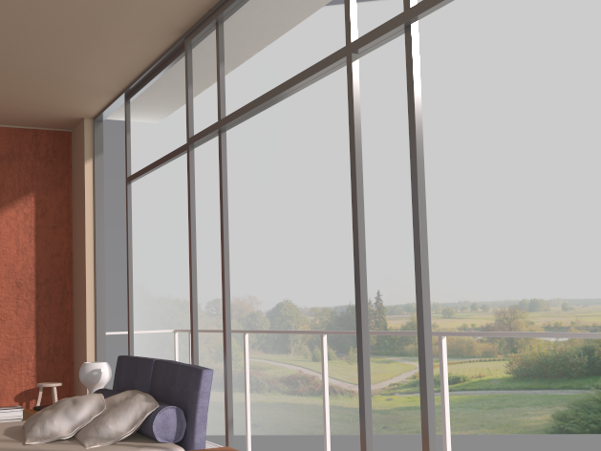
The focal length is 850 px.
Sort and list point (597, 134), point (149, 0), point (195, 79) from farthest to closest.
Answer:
point (597, 134)
point (195, 79)
point (149, 0)

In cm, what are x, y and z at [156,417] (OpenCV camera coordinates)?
(-73, 98, 431)

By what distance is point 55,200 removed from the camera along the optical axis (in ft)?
28.3

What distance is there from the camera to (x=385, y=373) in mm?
24168

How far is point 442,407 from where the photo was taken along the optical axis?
4.46 meters

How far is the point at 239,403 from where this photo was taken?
25026 millimetres

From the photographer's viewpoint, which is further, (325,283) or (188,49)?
(325,283)

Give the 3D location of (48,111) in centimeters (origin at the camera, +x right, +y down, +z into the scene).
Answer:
(-235, -106, 796)

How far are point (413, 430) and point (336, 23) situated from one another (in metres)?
12.1

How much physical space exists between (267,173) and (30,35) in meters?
19.7

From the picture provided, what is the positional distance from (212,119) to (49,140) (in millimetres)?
17562

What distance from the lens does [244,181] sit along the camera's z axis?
25.6 m

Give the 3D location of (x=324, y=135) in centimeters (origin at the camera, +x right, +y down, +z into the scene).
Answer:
(71, -268, 2522)

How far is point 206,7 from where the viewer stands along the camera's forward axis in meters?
5.41

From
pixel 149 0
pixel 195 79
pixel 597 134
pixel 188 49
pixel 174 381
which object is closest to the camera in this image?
pixel 174 381

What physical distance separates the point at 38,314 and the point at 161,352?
17.6m

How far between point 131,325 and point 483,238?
707 inches

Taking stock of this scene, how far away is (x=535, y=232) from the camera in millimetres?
23600

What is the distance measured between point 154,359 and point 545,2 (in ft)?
71.5

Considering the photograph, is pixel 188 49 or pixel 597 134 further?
pixel 597 134

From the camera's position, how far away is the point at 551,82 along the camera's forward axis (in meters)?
23.9

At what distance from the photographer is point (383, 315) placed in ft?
79.8

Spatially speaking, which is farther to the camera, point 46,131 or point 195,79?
point 46,131
